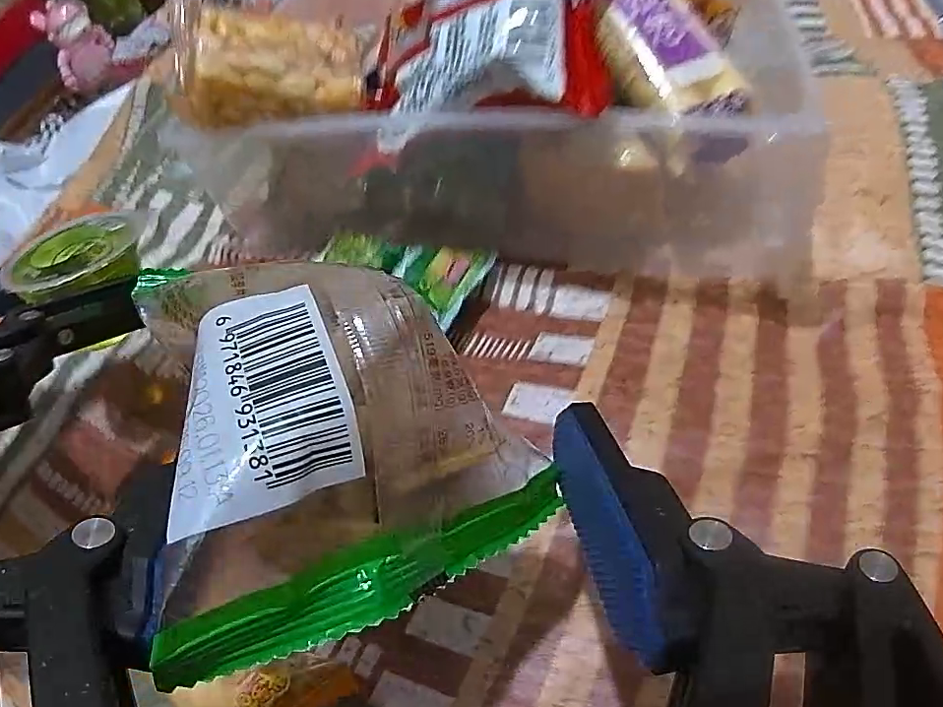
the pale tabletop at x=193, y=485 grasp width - no pale tabletop visible
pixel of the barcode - x=317, y=412
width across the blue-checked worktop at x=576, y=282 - not in the image
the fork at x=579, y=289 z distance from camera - not found
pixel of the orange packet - x=278, y=697
